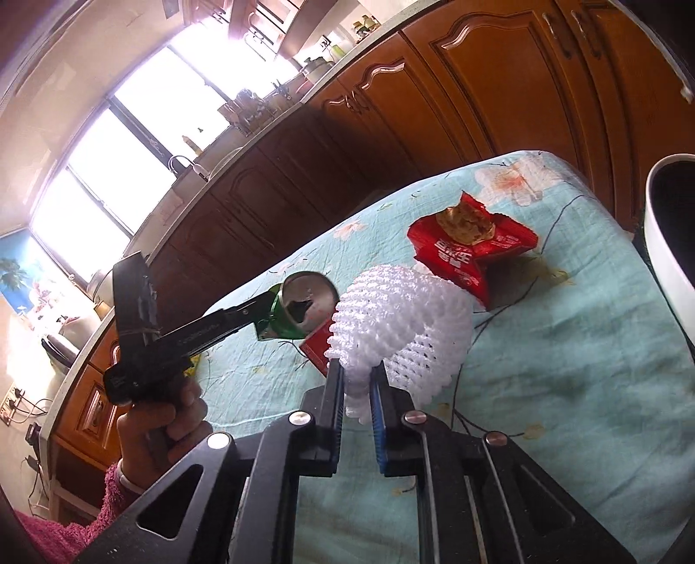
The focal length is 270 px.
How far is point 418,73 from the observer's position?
0.578 metres

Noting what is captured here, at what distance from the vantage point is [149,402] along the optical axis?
13.4cm

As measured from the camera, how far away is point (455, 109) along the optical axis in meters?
0.618

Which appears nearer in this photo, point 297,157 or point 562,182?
point 562,182

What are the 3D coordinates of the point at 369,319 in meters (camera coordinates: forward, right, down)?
(0.122, 0.008, 0.010)

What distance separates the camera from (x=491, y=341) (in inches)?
5.90

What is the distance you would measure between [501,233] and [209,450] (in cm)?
20.1

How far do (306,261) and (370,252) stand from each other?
139 millimetres

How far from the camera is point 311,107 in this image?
1.155m

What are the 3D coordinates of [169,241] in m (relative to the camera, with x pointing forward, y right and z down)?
(1.191, -1.004, -0.306)

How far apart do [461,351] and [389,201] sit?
0.915 ft

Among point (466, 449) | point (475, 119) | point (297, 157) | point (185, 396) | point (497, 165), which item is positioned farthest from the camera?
point (297, 157)

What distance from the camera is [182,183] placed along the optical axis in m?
1.431

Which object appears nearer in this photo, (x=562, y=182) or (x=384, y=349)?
(x=384, y=349)

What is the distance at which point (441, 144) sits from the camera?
81.2 centimetres

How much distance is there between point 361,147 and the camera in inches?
47.61

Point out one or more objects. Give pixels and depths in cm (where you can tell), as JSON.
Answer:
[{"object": "red snack wrapper", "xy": [469, 252], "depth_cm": 16.3}, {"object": "white foam fruit net", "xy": [400, 326]}]

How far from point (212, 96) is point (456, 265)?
2192 mm
